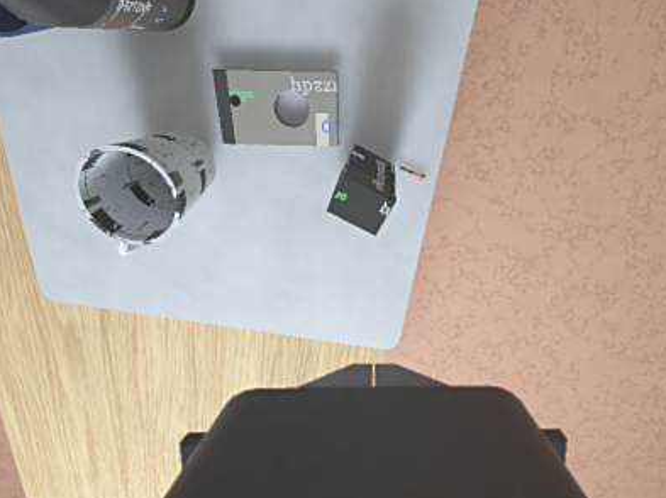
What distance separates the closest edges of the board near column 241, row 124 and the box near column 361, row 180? 14 mm
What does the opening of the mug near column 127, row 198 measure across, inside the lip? 76 mm
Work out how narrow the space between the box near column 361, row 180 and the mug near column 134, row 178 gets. 119 mm
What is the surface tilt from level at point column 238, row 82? 0 deg
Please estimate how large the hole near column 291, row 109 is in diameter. 33 mm
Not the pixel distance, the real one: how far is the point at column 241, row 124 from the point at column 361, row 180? 149 mm
